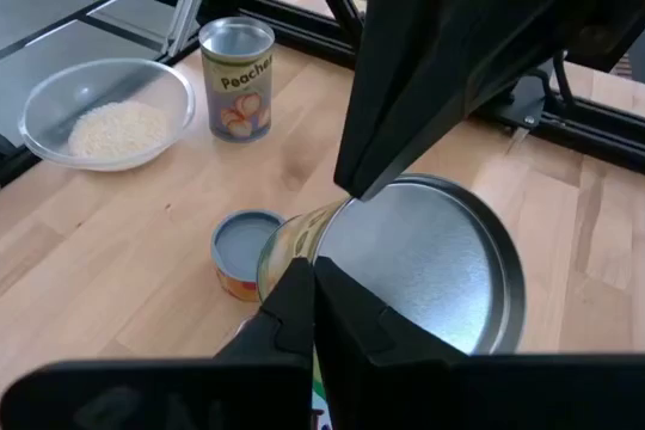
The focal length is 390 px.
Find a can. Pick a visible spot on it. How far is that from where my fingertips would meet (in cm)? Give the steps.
Where the fingertips would meet: at (315, 280), depth ~ 10.9 cm
Can: at (237, 37), depth ~ 34.8 cm
Forward = object depth - fingertip depth = 34.8 - 10.9 = 23.9 cm
Right of the fingertips ~ -4.7 cm
Down from the fingertips ~ -17.8 cm
Total distance = sqrt(forward**2 + right**2 + down**2) = sqrt(23.9**2 + (-4.7)**2 + (-17.8)**2) = 30.2 cm
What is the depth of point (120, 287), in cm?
29.8
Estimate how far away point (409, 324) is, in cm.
6.7
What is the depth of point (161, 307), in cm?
29.0
